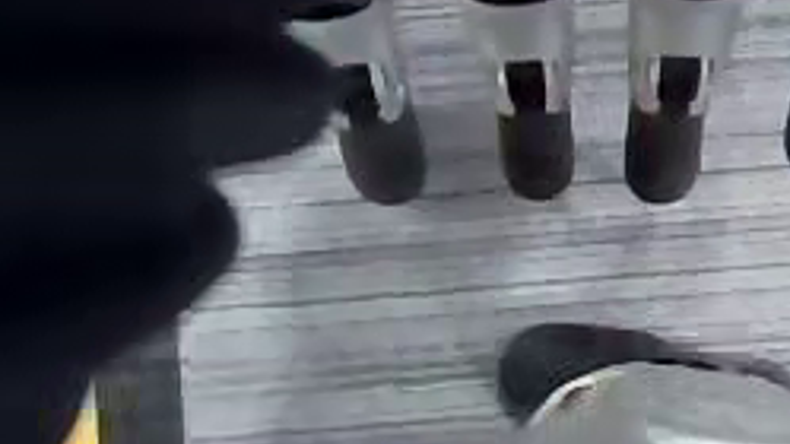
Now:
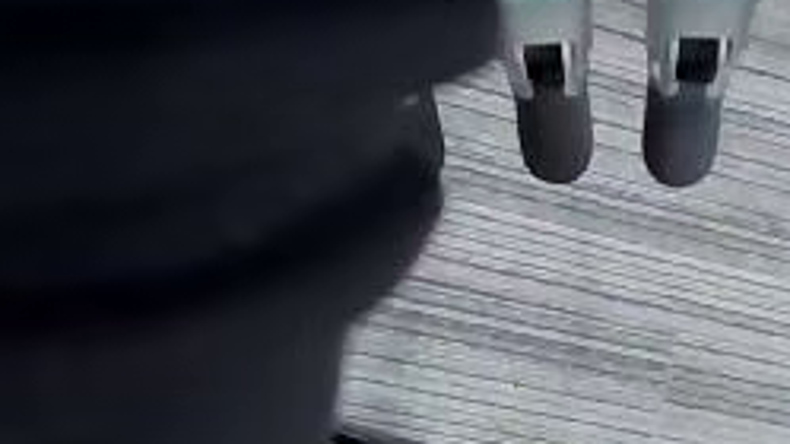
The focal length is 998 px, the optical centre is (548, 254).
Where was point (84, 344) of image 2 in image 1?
on the gripper
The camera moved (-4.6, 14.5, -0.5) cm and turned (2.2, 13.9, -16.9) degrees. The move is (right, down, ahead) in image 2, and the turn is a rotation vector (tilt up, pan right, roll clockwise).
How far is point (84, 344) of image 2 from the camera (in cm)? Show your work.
Match in image 1: it moves with the camera, so can't triangulate
Depth by eye ≈ 5.9 cm
